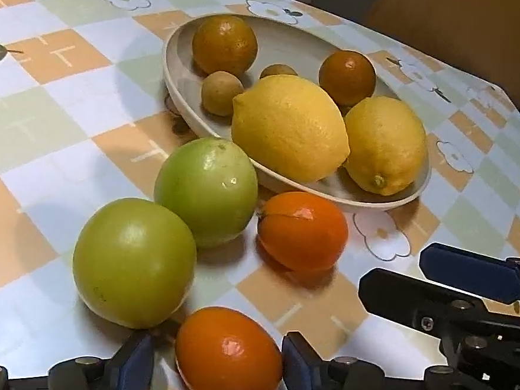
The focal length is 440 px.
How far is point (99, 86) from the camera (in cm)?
25.7
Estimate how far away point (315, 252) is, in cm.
20.0
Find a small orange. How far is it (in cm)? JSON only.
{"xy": [226, 358], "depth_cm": 13.9}
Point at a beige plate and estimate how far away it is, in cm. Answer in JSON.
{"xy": [283, 42], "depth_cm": 33.3}
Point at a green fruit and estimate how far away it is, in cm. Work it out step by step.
Position in the image: (135, 251)
Edge pixels: (109, 321), (157, 205)
Size in the image = √((157 − 109)² + (321 − 205)²) = 126 px
Actual size ≈ 4.4 cm
Depth = focal length × actual size / size in the image = 440 × 4.4 / 126 = 15.4 cm
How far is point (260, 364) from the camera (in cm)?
14.1
